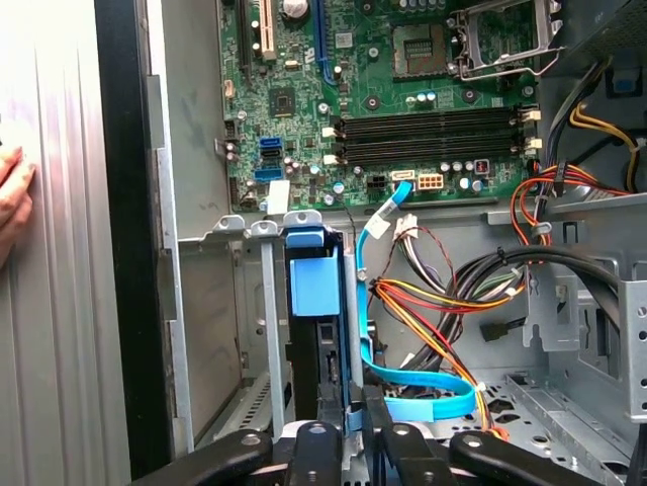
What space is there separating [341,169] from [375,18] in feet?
0.40

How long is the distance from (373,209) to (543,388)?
0.20 metres

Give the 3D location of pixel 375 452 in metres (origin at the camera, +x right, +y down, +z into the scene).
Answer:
(0.015, 0.060, 0.117)

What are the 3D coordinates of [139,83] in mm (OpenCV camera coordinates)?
(-79, -70, 169)

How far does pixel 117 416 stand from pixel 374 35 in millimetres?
399

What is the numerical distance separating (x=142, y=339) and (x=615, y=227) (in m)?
0.25

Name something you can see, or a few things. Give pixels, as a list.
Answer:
- light blue flat cable (423, 380)

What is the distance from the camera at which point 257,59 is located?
32.3 centimetres

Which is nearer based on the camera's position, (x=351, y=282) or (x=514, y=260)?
(x=351, y=282)

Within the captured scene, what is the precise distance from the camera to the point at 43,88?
35.8 centimetres

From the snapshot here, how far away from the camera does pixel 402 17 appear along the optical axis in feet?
1.03

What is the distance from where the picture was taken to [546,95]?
0.32 m

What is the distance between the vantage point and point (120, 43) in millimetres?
168

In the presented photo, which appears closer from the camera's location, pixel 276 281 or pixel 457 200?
pixel 276 281

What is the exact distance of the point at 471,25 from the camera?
0.30 m

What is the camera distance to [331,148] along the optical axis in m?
0.30

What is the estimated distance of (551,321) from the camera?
0.888ft

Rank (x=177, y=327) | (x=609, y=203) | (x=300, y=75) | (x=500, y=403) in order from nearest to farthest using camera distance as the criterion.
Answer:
1. (x=177, y=327)
2. (x=609, y=203)
3. (x=500, y=403)
4. (x=300, y=75)
